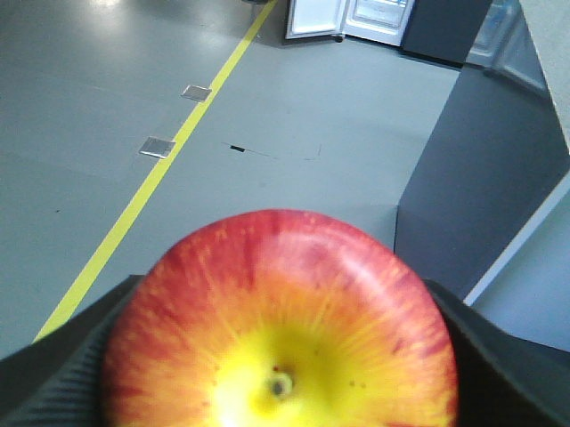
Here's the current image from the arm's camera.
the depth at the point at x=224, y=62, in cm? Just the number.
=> 238.7
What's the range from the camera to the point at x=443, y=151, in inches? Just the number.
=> 51.0
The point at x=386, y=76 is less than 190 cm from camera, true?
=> no
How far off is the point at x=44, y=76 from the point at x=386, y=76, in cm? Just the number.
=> 175.8
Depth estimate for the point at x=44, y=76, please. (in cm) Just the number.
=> 211.6
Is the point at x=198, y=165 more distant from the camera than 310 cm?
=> no
